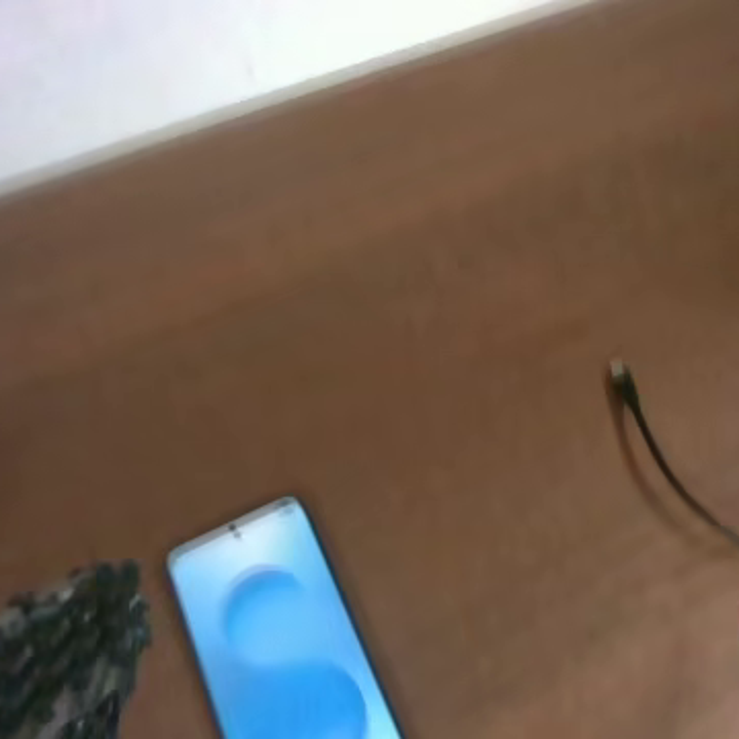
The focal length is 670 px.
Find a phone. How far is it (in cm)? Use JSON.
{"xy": [290, 680], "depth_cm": 31.9}
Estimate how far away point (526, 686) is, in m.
0.327
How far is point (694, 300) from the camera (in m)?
0.431
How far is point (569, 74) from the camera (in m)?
0.519
